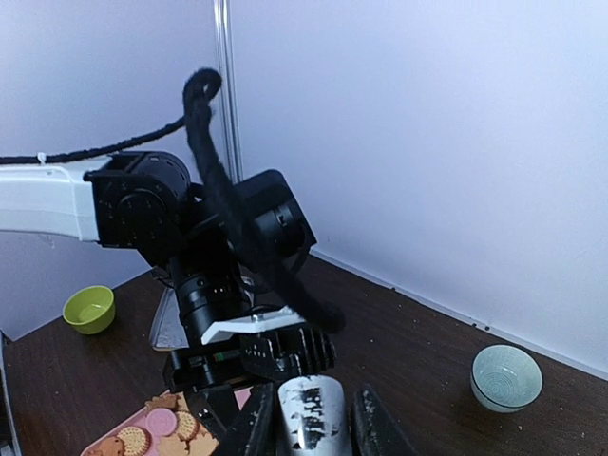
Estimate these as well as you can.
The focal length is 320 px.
1. The gripper should point straight at the pink tray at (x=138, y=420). How far must it move in each in-plane direction?
Move 24.4 centimeters to the left and 30.9 centimeters down.
2. how far forward must the claw go to be level with the pink tray
15.1 centimeters more.
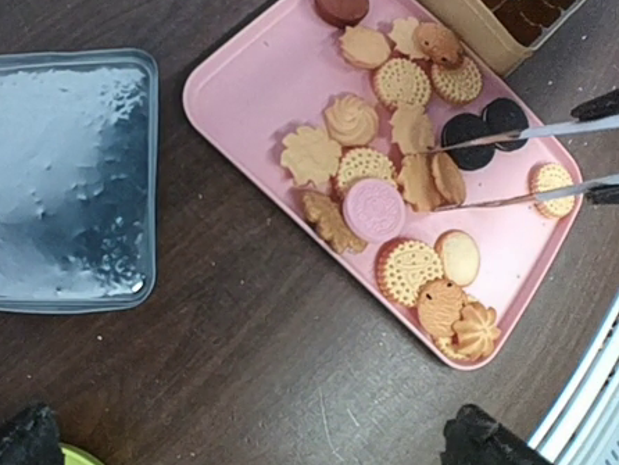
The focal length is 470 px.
3. The gripper should point straight at the pink tray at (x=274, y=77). How far must it move in each in-plane direction?
Move 1.5 centimeters to the right and 2.7 centimeters up.
4. how far forward must the claw go to be level with the pink tray
28.8 centimeters more.
